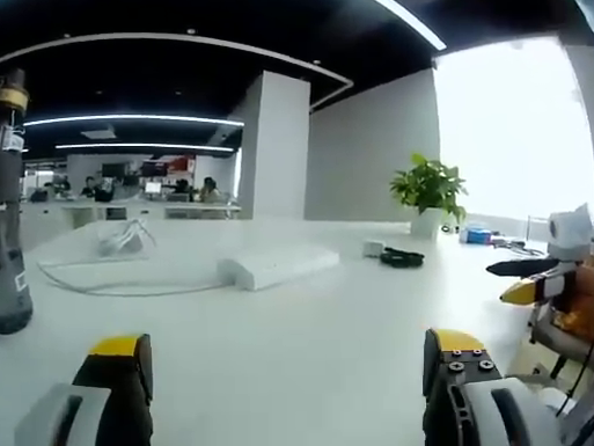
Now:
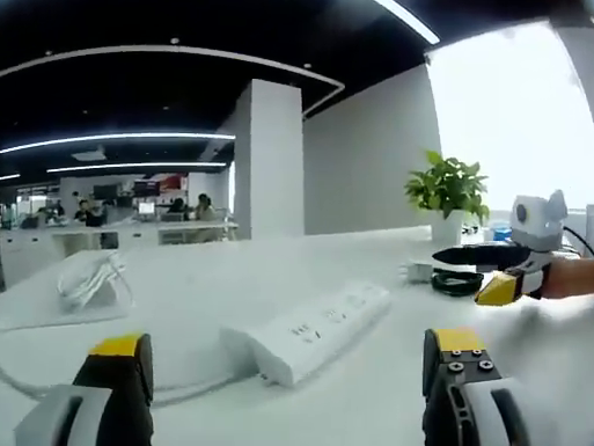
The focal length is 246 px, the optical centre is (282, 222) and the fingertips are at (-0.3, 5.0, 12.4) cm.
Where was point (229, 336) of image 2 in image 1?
[223, 262]
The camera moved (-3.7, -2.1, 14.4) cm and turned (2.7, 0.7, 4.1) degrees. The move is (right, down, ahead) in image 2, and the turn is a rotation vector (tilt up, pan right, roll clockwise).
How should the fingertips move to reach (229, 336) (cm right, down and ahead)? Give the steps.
In image 1: (223, 262)
Lens distortion: too large to triangulate
Depth by eye ≈ 20.6 cm
Right of the camera ≈ -4.8 cm
Down from the camera ≈ 10.5 cm
From the fingertips = (right, down, depth) - fingertips = (-4.8, 10.5, 20.6) - (-0.3, 5.0, 12.4) = (-4.5, 5.5, 8.2) cm
Is that point where the fingertips would close? no
